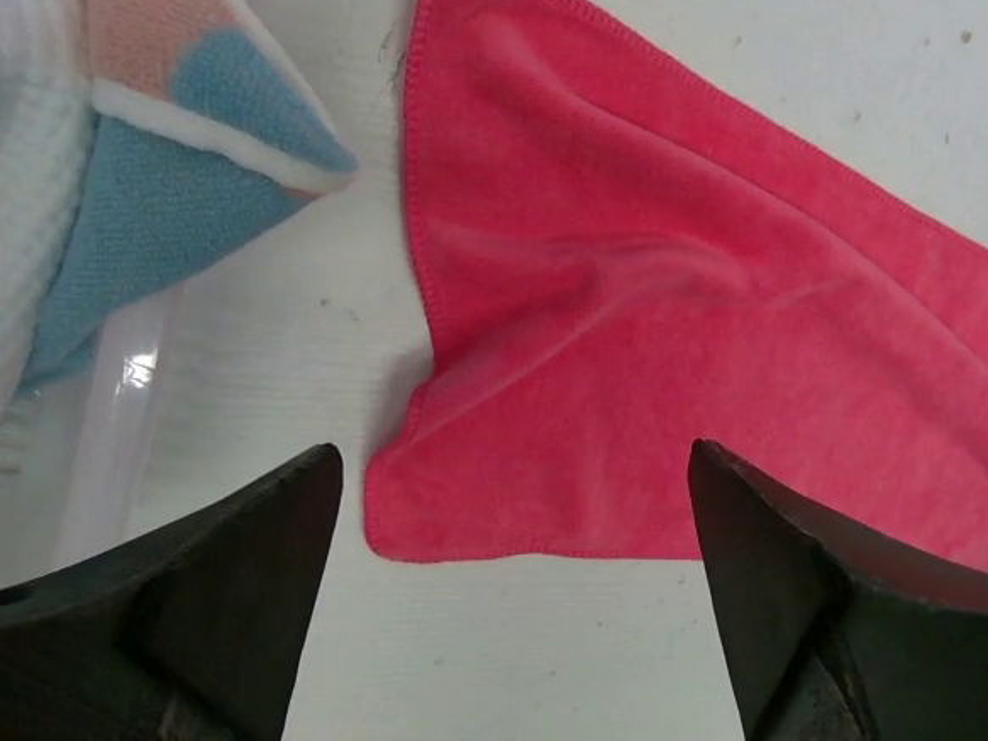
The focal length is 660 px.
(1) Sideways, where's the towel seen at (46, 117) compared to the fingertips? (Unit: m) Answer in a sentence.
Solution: The side-to-side move that centers the gripper on the towel seen at (46, 117) is 0.090 m left.
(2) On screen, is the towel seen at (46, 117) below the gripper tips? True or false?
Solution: False.
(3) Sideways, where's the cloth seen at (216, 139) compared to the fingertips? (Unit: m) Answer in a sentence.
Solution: The side-to-side move that centers the gripper on the cloth seen at (216, 139) is 0.055 m left.
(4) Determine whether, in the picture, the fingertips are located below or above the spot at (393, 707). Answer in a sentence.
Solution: In the picture, the fingertips are above the spot at (393, 707).
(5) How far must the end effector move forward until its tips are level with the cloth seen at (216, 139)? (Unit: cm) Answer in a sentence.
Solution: The axial distance from the jaws to the cloth seen at (216, 139) is 3.0 cm.
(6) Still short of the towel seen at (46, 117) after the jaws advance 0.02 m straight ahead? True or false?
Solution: True.
